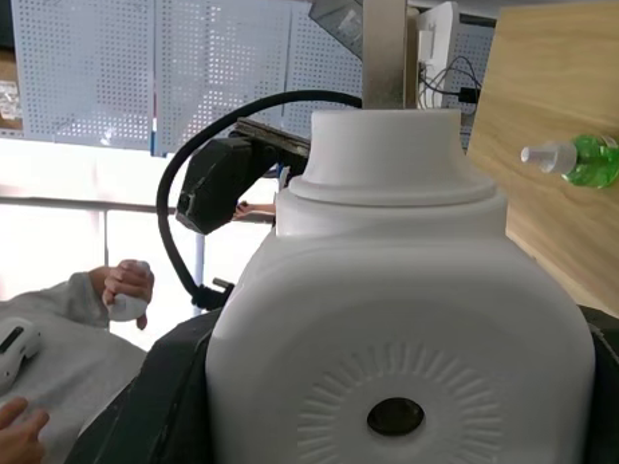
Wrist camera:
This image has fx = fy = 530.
Tell me how far into the scene point (7, 424) sits, measured from the camera. No need to be exact.
Answer: 640 millimetres.
How far away does point (563, 456) sit from the point where this was shot? No need to be exact.
Answer: 72 millimetres.
depth of point (78, 294)
No need to be exact.
Answer: 947 millimetres.
How far away does point (394, 98) sit from the point where this was shot? No need to be exact.
Answer: 84 millimetres.
What's the camera depth reading for point (564, 317)? No need to be exact.
Answer: 69 millimetres.
Could you figure out which of point (346, 197) and point (141, 306) is farther away?
Answer: Point (141, 306).
Find the distance between point (563, 456) and point (394, 98). No need to be exact.
Answer: 60 millimetres.
